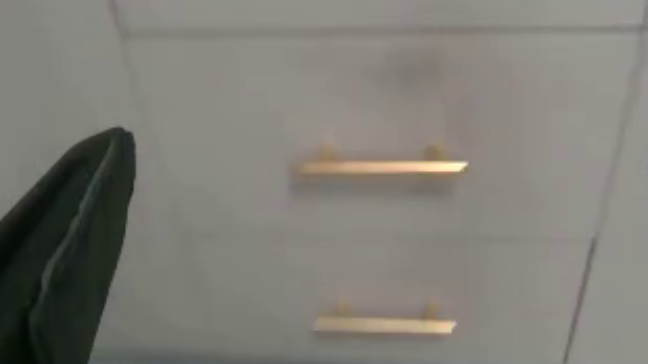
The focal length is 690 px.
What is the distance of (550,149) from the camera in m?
0.57

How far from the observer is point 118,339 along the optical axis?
0.88m

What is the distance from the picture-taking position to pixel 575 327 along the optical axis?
0.76m

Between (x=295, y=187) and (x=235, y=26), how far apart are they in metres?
0.17

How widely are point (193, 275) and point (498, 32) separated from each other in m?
0.42

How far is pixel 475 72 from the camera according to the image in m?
0.53

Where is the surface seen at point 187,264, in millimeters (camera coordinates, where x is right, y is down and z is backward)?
(-145, 87, -735)

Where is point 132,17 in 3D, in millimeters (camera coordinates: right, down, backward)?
(-146, -125, -525)

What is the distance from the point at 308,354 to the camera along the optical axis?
0.85 meters

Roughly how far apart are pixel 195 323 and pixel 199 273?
0.11 metres

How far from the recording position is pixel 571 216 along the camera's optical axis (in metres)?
0.63

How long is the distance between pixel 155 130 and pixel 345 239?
0.21m

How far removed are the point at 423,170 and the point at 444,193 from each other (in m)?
0.04

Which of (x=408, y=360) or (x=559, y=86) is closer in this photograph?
(x=559, y=86)

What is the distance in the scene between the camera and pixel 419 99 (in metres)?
0.55

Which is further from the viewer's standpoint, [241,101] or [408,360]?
[408,360]

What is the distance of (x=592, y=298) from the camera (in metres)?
0.71

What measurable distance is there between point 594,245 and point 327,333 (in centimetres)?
32.7

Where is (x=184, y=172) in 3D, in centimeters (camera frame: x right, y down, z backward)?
(-12.8, -0.9, -63.7)

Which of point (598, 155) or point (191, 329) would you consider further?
point (191, 329)

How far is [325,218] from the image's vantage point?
66.1 centimetres
